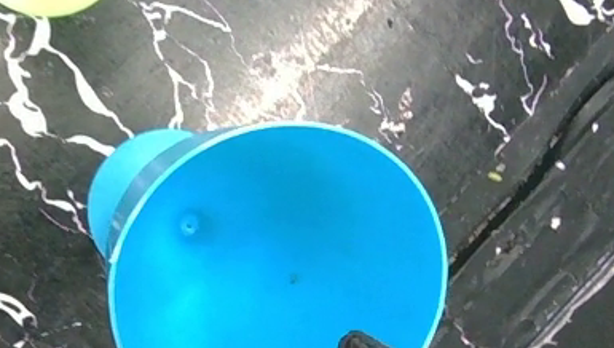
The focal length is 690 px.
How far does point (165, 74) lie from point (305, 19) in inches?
2.78

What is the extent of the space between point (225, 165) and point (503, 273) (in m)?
0.210

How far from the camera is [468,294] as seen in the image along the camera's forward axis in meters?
0.387

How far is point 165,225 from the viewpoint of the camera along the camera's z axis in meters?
0.262

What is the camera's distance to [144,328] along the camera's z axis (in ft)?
0.626

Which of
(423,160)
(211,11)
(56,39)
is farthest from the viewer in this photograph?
(423,160)

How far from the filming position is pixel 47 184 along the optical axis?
0.978 ft

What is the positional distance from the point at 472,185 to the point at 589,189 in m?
0.069

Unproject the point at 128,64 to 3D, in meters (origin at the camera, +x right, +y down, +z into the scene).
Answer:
(-0.080, -0.049, 0.308)

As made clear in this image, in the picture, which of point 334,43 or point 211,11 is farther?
point 334,43

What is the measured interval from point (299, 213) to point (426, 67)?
0.156 m

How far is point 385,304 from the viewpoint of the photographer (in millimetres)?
200

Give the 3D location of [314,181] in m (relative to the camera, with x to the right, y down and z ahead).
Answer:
(0.001, 0.002, 0.209)

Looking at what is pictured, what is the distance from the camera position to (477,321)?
1.280ft

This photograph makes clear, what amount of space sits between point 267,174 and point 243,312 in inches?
1.97

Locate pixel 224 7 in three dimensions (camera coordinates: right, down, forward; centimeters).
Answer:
(-3.9, -7.5, 32.1)

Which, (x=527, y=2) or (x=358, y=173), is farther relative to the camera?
(x=527, y=2)

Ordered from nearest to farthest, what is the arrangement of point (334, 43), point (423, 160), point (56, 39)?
point (56, 39) → point (334, 43) → point (423, 160)

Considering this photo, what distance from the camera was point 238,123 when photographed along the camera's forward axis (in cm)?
32.9

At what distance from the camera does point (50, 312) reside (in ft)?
0.995

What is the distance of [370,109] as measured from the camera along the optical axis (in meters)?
0.353

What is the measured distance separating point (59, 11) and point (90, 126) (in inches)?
2.00

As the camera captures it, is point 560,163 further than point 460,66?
Yes
